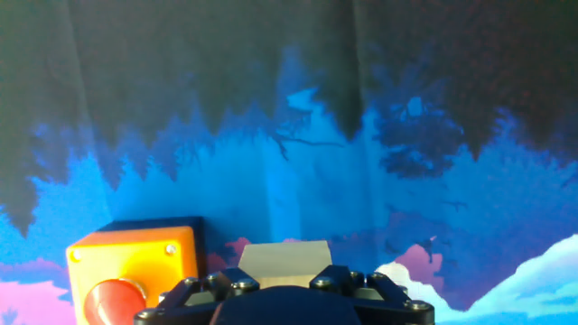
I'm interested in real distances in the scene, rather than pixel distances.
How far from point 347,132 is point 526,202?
15.4cm

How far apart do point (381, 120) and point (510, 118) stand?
0.099 meters

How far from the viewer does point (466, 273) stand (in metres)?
0.335

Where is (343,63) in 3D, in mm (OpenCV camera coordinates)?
(40, -73, 315)

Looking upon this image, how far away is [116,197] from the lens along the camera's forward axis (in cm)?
33.4

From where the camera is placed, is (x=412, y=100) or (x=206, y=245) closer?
(x=412, y=100)

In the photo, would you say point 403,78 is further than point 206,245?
No

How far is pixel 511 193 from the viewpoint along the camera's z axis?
12.81 inches

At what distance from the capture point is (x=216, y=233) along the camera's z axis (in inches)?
13.24

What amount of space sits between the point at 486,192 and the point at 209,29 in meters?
0.252

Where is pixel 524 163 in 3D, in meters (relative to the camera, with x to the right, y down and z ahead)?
(0.182, 0.004, 0.322)

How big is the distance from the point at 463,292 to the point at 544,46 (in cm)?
20.3

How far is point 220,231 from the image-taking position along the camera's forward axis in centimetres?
33.6

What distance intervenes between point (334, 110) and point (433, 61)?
83 millimetres

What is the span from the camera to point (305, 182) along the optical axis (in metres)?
0.329

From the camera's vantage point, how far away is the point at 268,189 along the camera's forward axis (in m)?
0.330

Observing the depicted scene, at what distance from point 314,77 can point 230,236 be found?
14.6 cm

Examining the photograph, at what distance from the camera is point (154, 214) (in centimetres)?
33.6

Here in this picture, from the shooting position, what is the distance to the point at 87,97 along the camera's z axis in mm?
324

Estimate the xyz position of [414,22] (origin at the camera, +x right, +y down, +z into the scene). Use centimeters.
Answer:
(9.3, -10.3, 30.9)

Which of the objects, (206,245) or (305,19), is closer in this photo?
(305,19)
